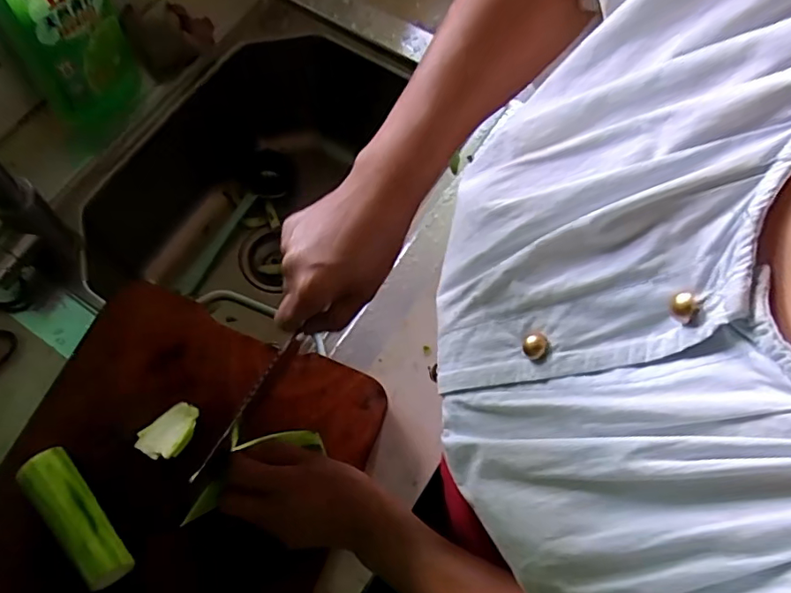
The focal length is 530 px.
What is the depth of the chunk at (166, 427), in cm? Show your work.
Edges: (141, 453), (199, 410)
Physical size ≈ 6.1 cm
Size in the image = √((199 − 141)² + (453 − 410)²) = 72 px
Depth = focal length × physical size ÷ size in the image = 530 × 6.1 ÷ 72 = 44.9 cm
